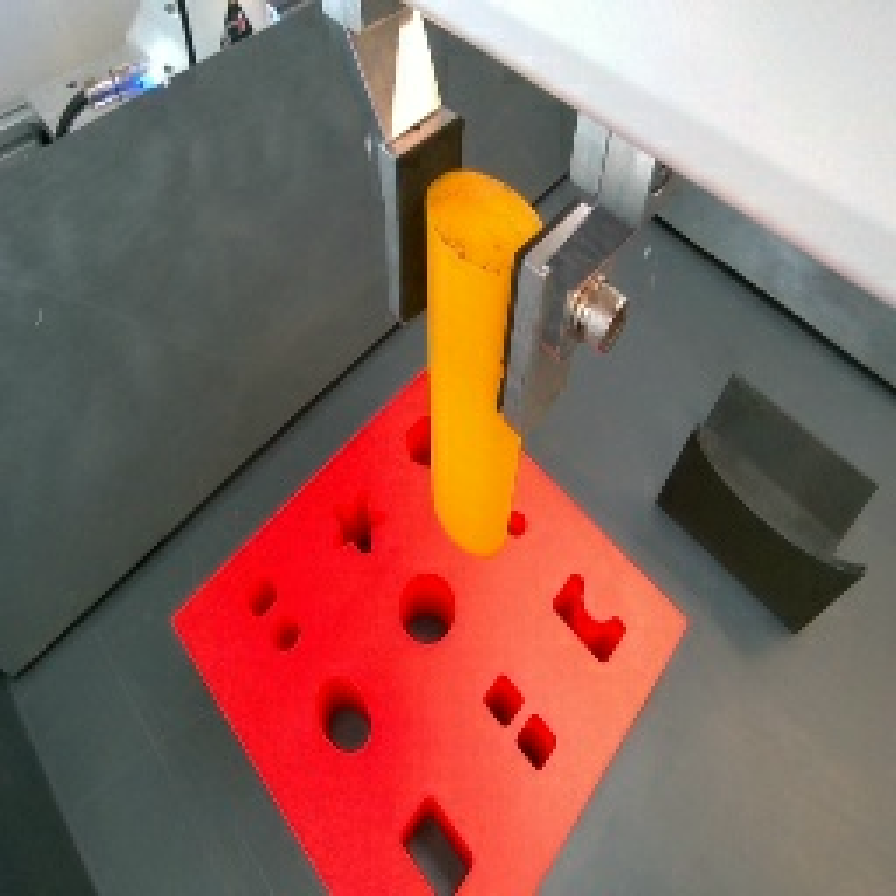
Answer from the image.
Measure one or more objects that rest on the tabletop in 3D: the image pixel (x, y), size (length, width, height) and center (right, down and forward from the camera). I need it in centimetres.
1. black curved block: [757, 491], [12.7, 12.1, 6.3], [25.0, 1.7, 41.9] cm

